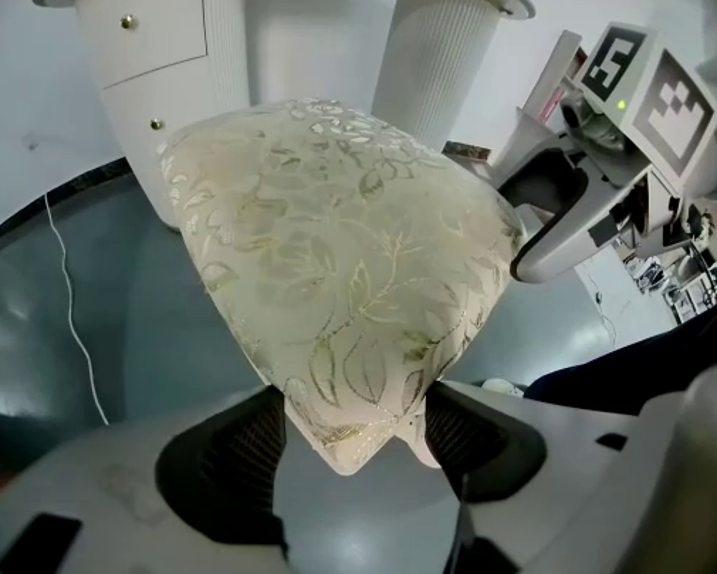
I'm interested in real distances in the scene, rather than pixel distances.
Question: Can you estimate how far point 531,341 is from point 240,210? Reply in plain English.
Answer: Roughly 0.81 m.

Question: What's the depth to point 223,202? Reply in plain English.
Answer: It's roughly 0.12 m from the lens.

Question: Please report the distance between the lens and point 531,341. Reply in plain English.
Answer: Estimated at 0.57 m.

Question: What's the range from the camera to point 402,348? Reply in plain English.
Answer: Looks like 0.10 m.

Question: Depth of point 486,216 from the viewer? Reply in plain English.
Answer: Point 486,216 sits about 0.15 m away.

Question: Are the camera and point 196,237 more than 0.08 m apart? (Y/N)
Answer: Y

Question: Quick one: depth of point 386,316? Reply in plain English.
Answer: Close to 0.11 m.

